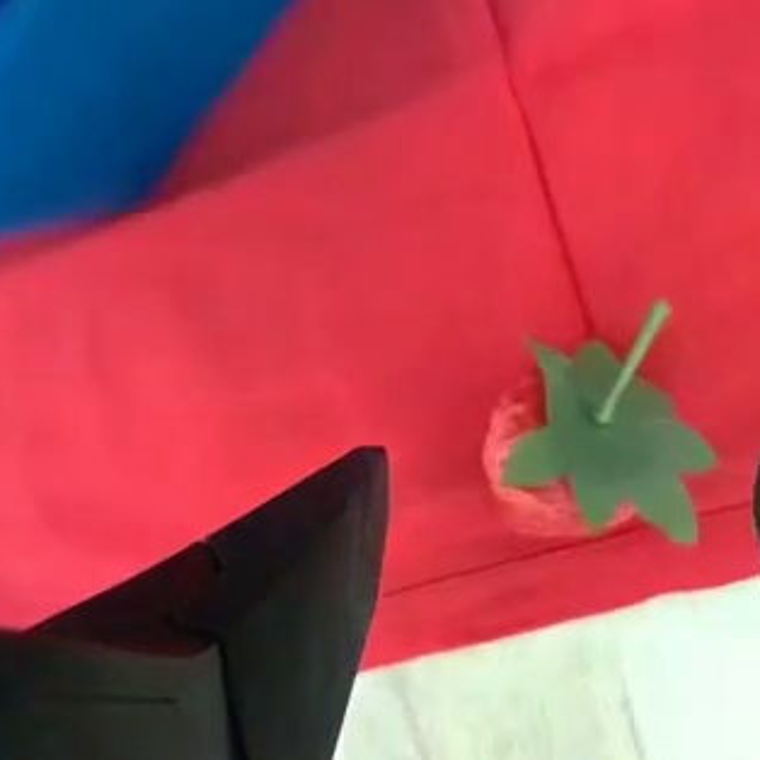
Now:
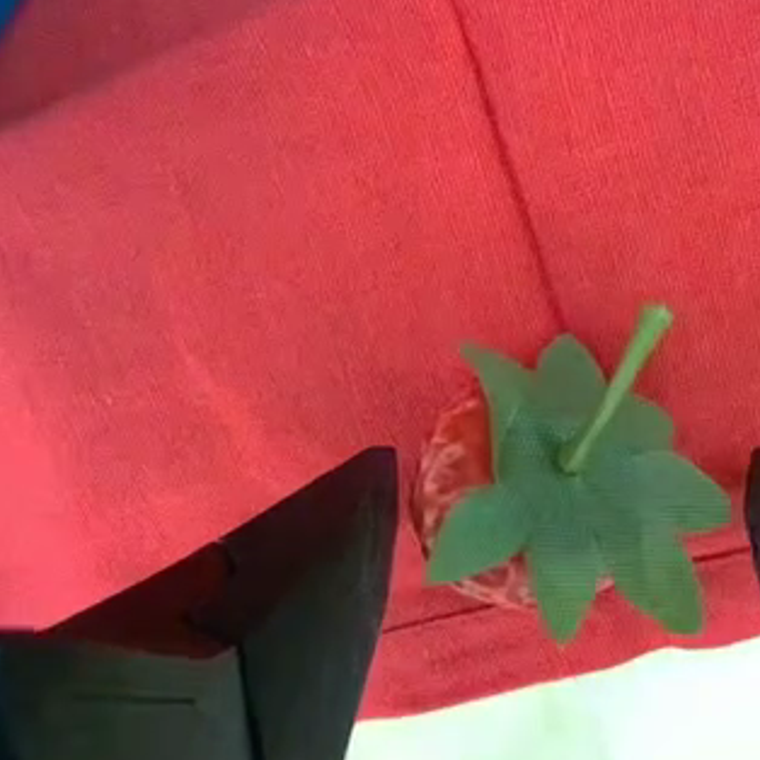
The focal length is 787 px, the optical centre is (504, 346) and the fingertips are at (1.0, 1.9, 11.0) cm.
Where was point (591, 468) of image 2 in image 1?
[615, 420]
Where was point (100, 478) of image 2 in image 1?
[237, 447]
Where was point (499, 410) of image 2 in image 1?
[551, 379]
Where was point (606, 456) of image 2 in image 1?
[626, 417]
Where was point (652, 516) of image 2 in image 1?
[661, 458]
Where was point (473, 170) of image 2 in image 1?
[530, 221]
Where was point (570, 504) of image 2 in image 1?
[600, 448]
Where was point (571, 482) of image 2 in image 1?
[601, 429]
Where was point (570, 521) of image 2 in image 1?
[600, 459]
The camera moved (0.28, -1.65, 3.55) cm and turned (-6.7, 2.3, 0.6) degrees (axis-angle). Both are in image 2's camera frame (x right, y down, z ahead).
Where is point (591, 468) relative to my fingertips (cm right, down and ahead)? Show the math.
Match in image 1: (615, 420)
Lens distortion: small
Without the rotation = (615, 420) rotated by (6.7, -2.3, -0.6) degrees = (583, 327)
Shift in y = 327 - 468 = -141 px
Pixels from centre = 327 - 346 = -19 px
Depth = (focal length * move down - pixels from centre * move ahead) / shift = (787 * (-1.65) - (-19) * 3.55) / (-141) = (-1298.55 - (-67.45)) / (-141) = -1231.1 / (-141) = 8.7 cm
Right of the camera = (x - centre x) * depth / focal length = (591 - 504) * 8.7 / 787 = 1.0 cm
Down from the camera = (y - centre y) * depth / focal length = (468 - 346) * 8.7 / 787 = 1.3 cm
From the fingertips = (right, down, depth) - fingertips = (1.0, 1.3, 8.7) - (1.0, 1.9, 11.0) = (0.0, -0.6, -2.3) cm
Is that point where the fingertips would close? maybe
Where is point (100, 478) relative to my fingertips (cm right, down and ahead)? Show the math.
Match in image 1: (237, 447)
Lens distortion: small
Without the rotation = (237, 447) rotated by (6.7, -2.3, -0.6) degrees = (204, 358)
Shift in y = 358 - 478 = -120 px
Pixels from centre = 358 - 346 = 12 px
Depth = (focal length * move down - pixels from centre * move ahead) / shift = (787 * (-1.65) - 12 * 3.55) / (-120) = (-1298.55 - 42.6) / (-120) = -1341.15 / (-120) = 11.2 cm
Right of the camera = (x - centre x) * depth / focal length = (100 - 504) * 11.2 / 787 = -5.7 cm
Down from the camera = (y - centre y) * depth / focal length = (478 - 346) * 11.2 / 787 = 1.9 cm
From the fingertips = (right, down, depth) - fingertips = (-5.7, 1.9, 11.2) - (1.0, 1.9, 11.0) = (-6.7, 0.0, 0.2) cm
Is that point where the fingertips would close? no
